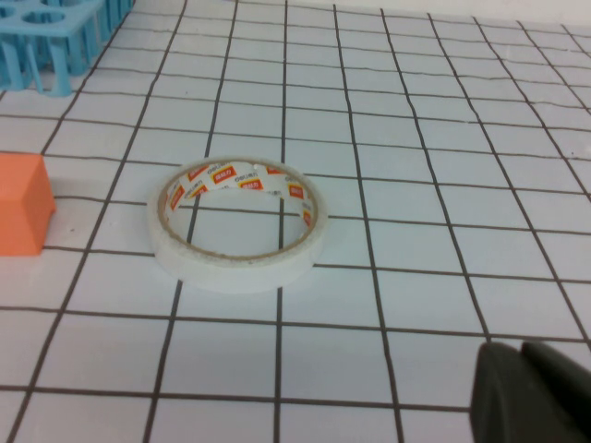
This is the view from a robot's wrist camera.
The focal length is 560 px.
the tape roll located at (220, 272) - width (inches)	3.6
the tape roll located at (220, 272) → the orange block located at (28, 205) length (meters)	0.096
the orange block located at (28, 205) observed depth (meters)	0.265
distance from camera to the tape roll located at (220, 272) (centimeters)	26.7
